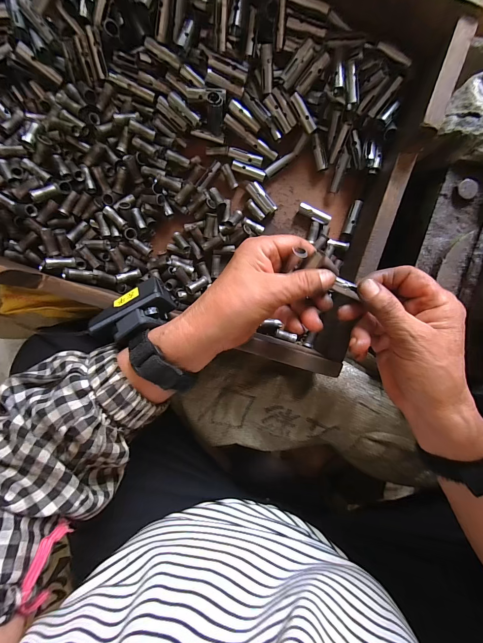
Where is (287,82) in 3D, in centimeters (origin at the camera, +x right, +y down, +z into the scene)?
(4.3, -22.2, 26.9)

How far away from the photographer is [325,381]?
33.7 cm

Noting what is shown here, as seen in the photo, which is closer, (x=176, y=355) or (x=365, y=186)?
(x=176, y=355)

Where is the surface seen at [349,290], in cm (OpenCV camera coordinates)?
(9.0, -2.6, 24.2)

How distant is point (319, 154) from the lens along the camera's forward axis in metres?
0.30

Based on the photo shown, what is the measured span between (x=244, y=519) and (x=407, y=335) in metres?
0.26

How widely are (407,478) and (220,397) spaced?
252 millimetres

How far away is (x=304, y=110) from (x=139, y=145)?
0.17m

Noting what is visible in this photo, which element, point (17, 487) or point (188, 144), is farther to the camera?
point (188, 144)

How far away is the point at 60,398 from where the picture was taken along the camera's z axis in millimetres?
221

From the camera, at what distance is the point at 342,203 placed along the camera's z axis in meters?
0.32

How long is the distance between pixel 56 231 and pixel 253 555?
0.35 m

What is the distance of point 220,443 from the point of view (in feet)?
1.14

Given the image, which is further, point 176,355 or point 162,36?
point 162,36

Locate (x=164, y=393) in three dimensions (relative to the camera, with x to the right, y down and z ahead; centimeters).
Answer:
(-6.8, 6.4, 25.6)

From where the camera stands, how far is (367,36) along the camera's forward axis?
0.27 metres

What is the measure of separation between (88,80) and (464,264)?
0.40 meters

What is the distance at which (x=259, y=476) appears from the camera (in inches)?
22.97

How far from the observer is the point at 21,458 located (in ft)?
0.71

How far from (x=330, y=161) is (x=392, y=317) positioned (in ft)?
0.63

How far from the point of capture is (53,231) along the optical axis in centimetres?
27.9
